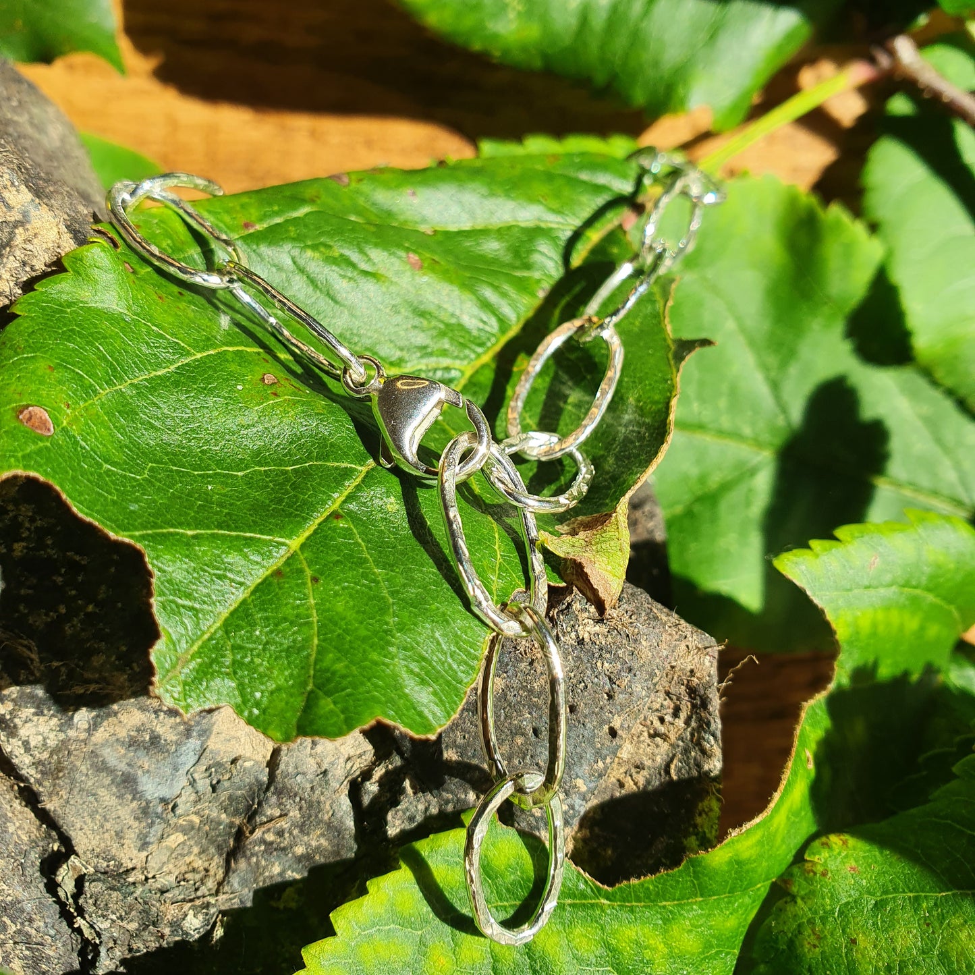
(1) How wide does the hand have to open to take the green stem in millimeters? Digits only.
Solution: 3
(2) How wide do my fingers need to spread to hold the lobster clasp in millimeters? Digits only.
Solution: 8
